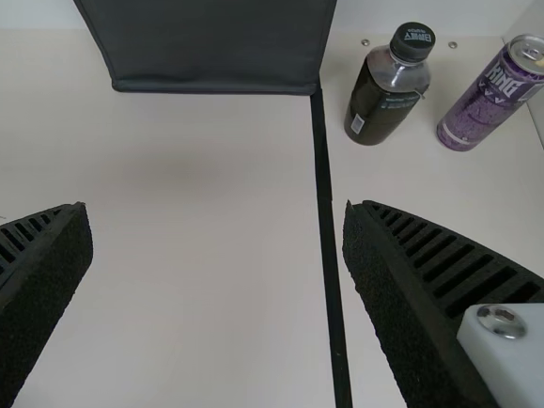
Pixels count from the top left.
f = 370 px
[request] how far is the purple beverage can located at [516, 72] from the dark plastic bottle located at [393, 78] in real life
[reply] 12.0 cm
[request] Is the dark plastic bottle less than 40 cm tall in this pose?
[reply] yes
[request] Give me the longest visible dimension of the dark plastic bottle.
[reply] 16.5 cm
